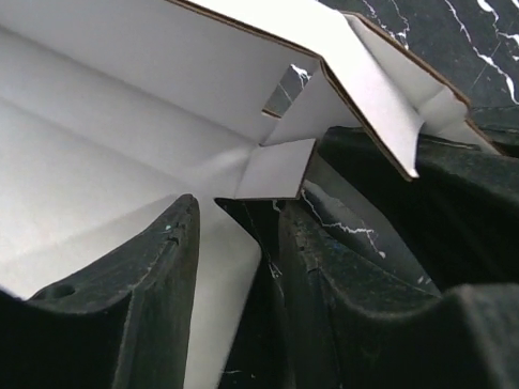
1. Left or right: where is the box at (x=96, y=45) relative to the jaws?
Left, that's it.
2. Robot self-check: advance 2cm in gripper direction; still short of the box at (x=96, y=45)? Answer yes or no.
Yes
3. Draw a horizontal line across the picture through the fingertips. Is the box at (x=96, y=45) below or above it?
The box at (x=96, y=45) appears above the fingertips in the picture.
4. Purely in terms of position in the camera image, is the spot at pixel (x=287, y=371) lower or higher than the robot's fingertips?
The spot at pixel (x=287, y=371) is lower in the camera image.
